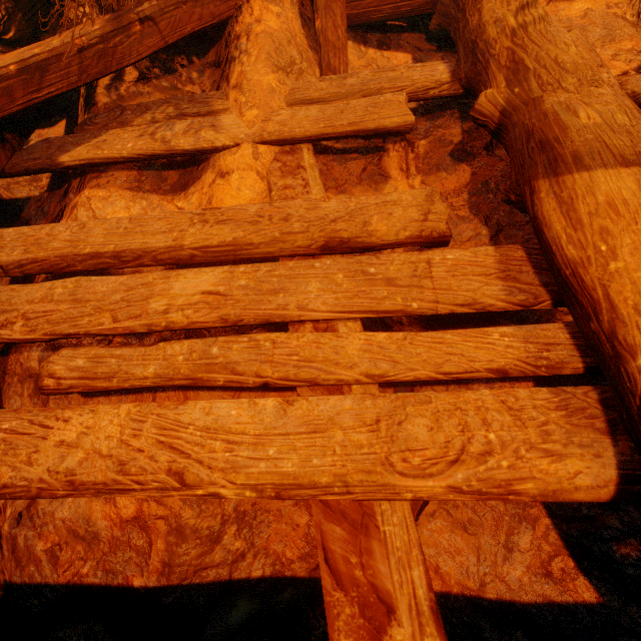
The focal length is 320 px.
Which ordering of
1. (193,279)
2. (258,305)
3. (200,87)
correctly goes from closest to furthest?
1. (258,305)
2. (193,279)
3. (200,87)

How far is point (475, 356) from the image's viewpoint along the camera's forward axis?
89 cm

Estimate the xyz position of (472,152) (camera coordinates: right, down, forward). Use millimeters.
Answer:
(767, -848, 1620)

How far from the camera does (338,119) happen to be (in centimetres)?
153

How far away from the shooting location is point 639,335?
0.68 m

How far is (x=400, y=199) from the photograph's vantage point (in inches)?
47.3

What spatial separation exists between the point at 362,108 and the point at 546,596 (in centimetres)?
201

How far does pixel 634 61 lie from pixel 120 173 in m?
2.72

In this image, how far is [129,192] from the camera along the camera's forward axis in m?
1.74

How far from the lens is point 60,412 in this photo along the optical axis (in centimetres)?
95

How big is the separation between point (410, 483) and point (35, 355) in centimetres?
165

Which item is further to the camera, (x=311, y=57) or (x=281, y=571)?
(x=311, y=57)

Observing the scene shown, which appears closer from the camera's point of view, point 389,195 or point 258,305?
point 258,305

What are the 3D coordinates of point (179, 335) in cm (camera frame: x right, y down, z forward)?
(-59, 6, 135)

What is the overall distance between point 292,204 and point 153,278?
0.59m

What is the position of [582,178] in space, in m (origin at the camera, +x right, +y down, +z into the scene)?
(0.68, -0.37, 0.83)

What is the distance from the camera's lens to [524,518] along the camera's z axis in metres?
1.08

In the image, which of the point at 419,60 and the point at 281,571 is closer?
the point at 281,571

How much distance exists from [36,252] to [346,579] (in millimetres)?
1587

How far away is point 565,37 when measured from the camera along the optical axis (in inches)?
43.1

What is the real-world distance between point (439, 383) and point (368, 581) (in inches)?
30.9

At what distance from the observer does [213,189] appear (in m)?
1.54

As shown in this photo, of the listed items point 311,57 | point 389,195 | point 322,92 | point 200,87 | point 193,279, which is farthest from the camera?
point 200,87
